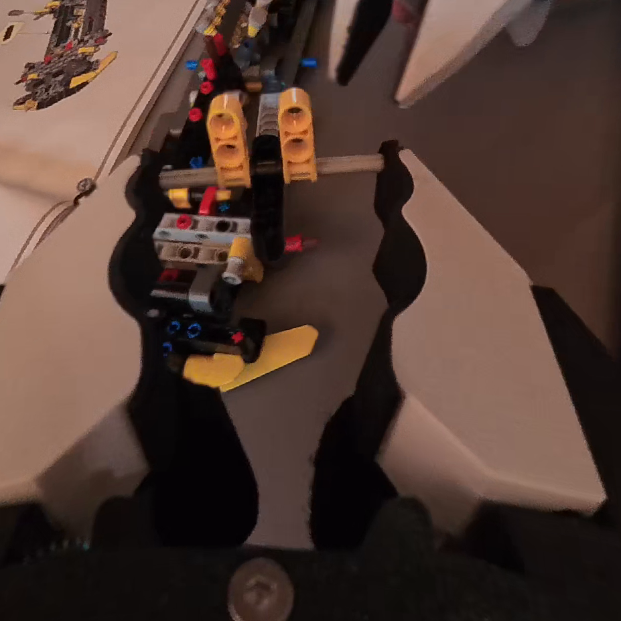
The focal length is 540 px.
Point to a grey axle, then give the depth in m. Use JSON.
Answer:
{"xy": [343, 165], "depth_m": 0.127}

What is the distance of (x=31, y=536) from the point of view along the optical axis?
0.062 metres

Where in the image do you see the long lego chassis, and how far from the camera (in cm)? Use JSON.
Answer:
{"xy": [218, 245], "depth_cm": 20.1}

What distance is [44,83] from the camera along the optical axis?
0.288m

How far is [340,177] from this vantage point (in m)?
0.228

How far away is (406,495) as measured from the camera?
79 mm

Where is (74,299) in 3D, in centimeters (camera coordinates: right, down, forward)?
(-4.0, -0.3, 8.7)

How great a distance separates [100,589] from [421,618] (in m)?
0.029

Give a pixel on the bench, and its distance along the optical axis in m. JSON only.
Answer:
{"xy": [524, 134], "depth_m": 0.220}

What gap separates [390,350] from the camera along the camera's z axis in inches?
3.22

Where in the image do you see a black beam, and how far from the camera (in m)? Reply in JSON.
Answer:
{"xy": [267, 203], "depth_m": 0.137}

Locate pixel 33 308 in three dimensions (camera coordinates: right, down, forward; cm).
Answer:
(-4.5, -0.1, 8.5)

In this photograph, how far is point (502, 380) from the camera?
81mm

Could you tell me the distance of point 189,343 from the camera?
185 mm

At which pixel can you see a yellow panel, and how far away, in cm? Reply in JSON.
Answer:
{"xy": [253, 360], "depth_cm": 18.9}

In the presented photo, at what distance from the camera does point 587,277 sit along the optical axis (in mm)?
193
